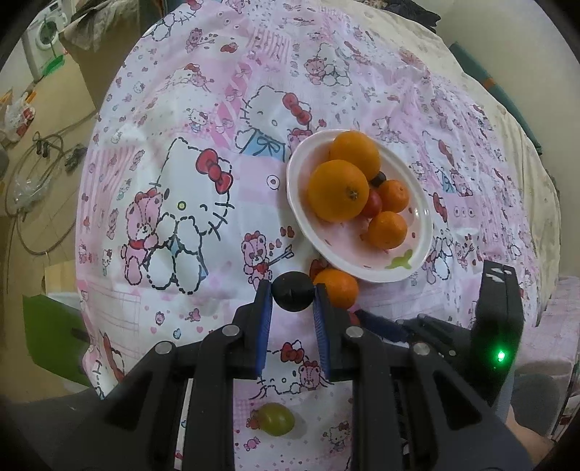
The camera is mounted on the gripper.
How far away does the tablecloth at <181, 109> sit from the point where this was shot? 19.3 centimeters
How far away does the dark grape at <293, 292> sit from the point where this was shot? 10.9 centimeters
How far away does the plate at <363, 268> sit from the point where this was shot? 20.9 centimeters
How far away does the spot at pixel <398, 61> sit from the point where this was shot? 45.6 centimeters
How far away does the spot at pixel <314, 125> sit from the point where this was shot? 26.8 centimeters
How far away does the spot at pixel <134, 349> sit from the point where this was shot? 12.6 centimeters
